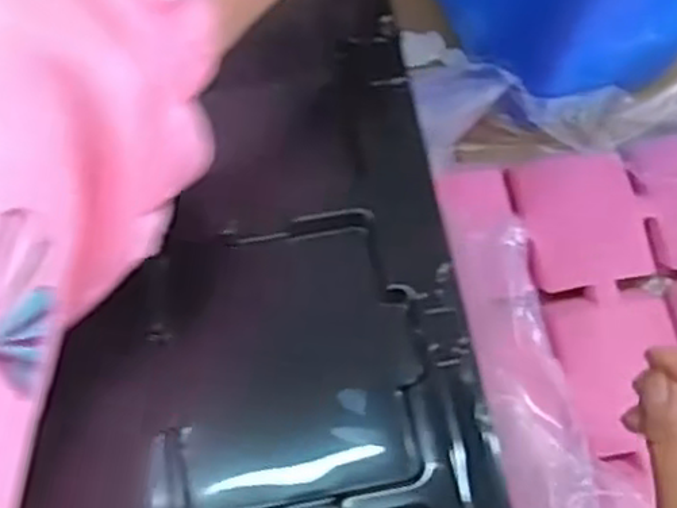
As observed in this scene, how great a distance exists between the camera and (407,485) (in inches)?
12.03

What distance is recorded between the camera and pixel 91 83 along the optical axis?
0.206 m

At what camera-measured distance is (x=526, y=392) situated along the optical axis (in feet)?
1.626

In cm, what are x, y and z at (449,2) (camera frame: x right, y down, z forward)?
(7.9, -17.8, 63.6)

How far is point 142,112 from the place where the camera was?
218 mm

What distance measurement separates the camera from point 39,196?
199mm

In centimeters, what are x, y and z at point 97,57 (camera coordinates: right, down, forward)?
(-5.4, -4.4, 20.7)

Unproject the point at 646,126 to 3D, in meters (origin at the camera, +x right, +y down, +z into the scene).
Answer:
(0.203, -0.084, 0.588)

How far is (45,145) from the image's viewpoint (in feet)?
0.653

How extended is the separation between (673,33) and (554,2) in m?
0.090

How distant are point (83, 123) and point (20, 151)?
17 mm

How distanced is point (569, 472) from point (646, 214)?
0.191 meters

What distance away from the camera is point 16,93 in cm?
19.4

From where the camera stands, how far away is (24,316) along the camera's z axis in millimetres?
202

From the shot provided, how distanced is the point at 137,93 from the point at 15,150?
0.110ft

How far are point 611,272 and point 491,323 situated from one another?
0.355 ft

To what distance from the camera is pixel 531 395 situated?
1.623 feet
